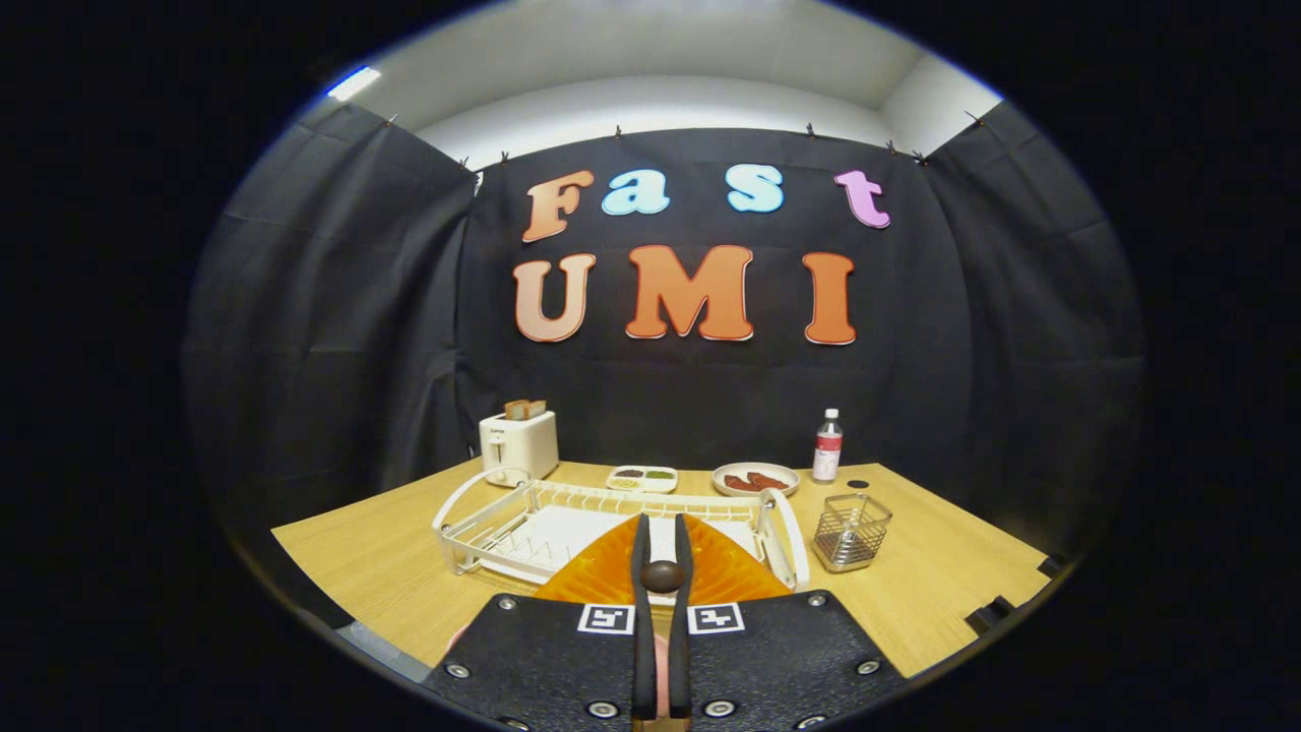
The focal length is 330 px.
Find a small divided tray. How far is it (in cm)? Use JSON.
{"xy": [642, 478], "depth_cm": 71.5}
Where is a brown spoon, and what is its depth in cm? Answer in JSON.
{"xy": [663, 576], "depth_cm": 8.9}
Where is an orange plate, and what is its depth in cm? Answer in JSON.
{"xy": [600, 580], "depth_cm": 8.8}
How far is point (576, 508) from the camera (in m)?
0.529
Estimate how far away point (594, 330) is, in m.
0.935
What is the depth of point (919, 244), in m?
0.755
